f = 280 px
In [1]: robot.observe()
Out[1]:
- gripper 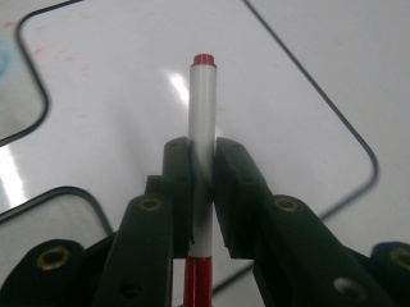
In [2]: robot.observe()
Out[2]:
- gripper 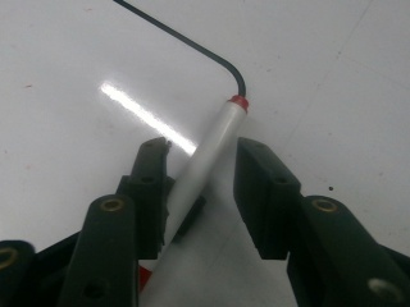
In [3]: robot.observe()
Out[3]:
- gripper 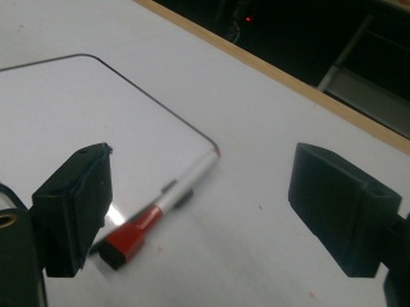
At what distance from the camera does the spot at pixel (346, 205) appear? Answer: 8.0 cm from the camera.
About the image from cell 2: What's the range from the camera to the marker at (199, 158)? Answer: Approximately 11.5 cm.
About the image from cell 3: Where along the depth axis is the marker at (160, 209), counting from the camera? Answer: Approximately 19.0 cm.
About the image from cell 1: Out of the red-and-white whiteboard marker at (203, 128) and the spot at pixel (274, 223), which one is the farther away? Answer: The red-and-white whiteboard marker at (203, 128), I'd say.
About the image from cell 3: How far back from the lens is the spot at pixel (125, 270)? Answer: 15.6 cm.
